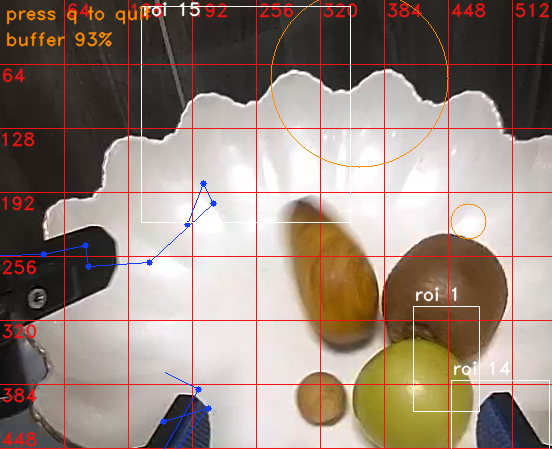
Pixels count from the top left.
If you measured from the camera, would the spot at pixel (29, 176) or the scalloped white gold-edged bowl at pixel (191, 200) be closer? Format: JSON {"estimate": "scalloped white gold-edged bowl at pixel (191, 200)"}
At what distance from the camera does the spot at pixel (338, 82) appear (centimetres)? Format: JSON {"estimate_cm": 50.3}
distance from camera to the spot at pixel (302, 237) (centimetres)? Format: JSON {"estimate_cm": 24.4}
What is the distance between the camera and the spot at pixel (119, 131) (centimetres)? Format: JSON {"estimate_cm": 46.6}
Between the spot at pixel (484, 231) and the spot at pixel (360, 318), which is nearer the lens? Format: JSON {"estimate": "spot at pixel (360, 318)"}
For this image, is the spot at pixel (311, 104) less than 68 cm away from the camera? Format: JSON {"estimate": true}
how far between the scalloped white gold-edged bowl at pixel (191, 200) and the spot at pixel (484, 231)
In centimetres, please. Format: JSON {"estimate_cm": 17.8}
